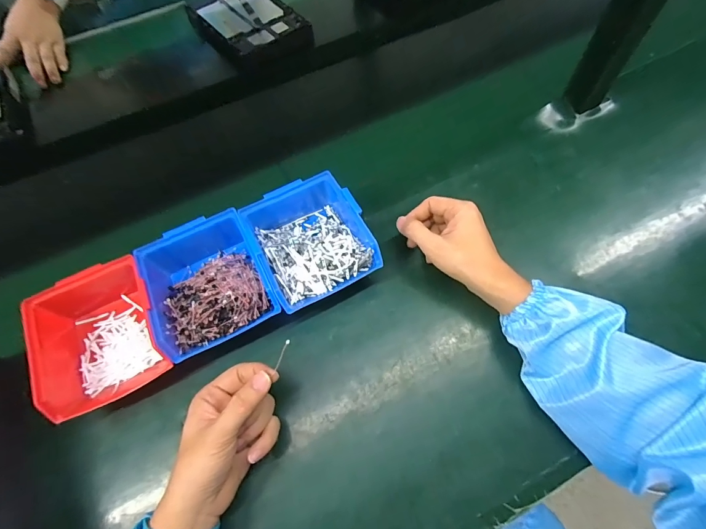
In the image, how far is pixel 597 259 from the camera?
1.412 feet

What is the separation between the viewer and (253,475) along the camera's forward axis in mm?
339

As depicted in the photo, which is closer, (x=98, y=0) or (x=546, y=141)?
(x=546, y=141)

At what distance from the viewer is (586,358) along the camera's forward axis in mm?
324

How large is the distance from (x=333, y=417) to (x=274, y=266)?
178mm

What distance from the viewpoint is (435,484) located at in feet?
1.098

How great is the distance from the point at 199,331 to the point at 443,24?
28.16 inches

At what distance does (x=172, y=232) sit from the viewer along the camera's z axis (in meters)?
0.398

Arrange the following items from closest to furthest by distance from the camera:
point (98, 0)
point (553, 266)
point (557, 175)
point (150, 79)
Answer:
point (553, 266) < point (557, 175) < point (98, 0) < point (150, 79)

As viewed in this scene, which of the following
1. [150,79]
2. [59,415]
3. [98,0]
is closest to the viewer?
[59,415]

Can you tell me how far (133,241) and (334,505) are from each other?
76.2 centimetres

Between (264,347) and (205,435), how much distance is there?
12.7 centimetres

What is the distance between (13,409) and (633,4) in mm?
790

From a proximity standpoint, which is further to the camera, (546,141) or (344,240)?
(546,141)

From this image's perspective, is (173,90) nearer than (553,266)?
No

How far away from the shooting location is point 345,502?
1.097 ft

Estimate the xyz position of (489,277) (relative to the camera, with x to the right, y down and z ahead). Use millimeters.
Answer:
(140, 13, 357)

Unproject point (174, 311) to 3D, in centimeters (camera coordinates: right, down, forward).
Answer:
(-19.5, 5.1, 37.8)

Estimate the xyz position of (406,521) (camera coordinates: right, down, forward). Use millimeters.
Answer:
(50, 241, 324)

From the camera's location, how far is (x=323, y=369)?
38.1 cm

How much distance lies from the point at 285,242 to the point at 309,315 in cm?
9.2

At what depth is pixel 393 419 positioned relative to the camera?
364 millimetres

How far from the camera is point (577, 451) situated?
339mm
